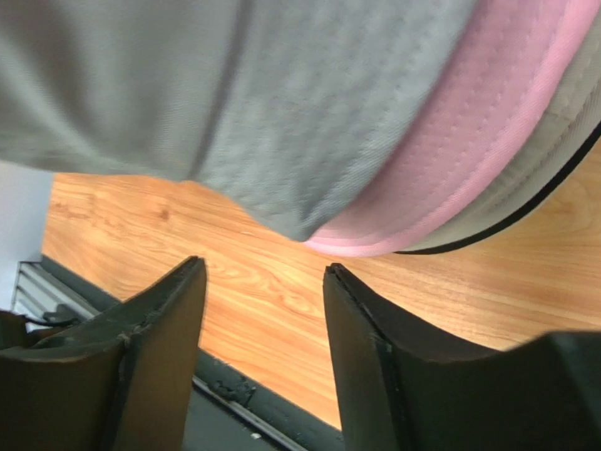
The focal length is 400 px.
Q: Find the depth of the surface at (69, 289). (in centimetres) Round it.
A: 57
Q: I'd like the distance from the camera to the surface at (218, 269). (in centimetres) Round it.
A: 38
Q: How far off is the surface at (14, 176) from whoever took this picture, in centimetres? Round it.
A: 66
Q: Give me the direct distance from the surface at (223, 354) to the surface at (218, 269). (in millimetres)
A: 78
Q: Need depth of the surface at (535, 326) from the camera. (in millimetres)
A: 224
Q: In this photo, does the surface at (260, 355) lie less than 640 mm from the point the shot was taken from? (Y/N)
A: Y
